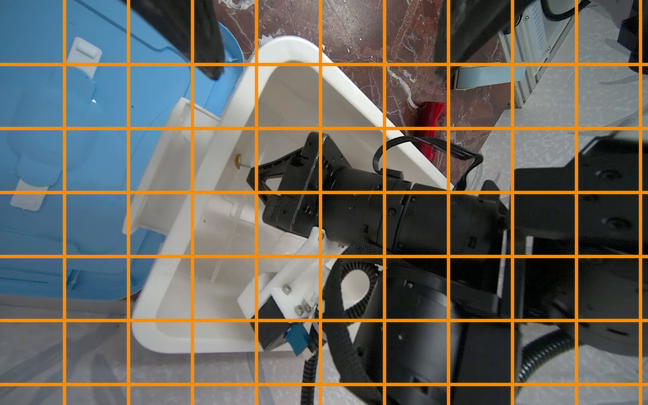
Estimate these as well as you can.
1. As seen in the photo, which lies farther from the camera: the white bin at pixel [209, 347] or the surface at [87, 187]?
The surface at [87, 187].
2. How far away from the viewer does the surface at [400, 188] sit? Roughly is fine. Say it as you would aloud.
One hundred forty-six millimetres.
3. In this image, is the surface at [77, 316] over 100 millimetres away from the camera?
Yes.
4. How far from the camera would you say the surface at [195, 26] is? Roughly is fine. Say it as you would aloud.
Seventy-three millimetres.
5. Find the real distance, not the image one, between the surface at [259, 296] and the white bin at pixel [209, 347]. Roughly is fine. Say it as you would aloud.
Seventy millimetres.
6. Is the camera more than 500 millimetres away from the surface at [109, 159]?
No.
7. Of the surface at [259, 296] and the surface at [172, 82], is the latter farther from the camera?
Yes.
